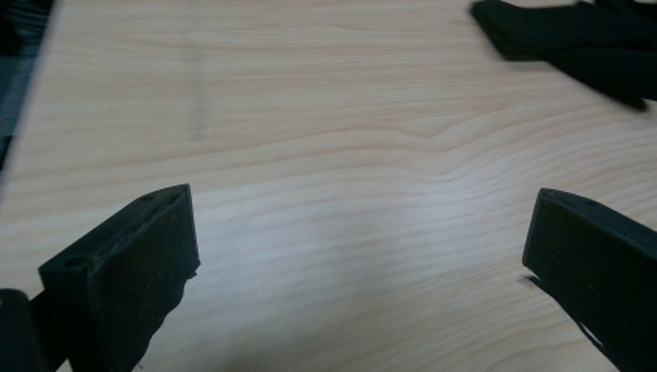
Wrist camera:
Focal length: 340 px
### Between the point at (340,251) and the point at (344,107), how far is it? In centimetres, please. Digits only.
8.6

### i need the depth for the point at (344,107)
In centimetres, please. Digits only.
18.8

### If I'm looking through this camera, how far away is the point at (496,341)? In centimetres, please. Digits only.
12.6

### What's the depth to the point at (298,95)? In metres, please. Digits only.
0.190

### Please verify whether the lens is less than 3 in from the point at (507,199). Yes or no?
No

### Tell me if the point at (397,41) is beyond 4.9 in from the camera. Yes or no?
Yes

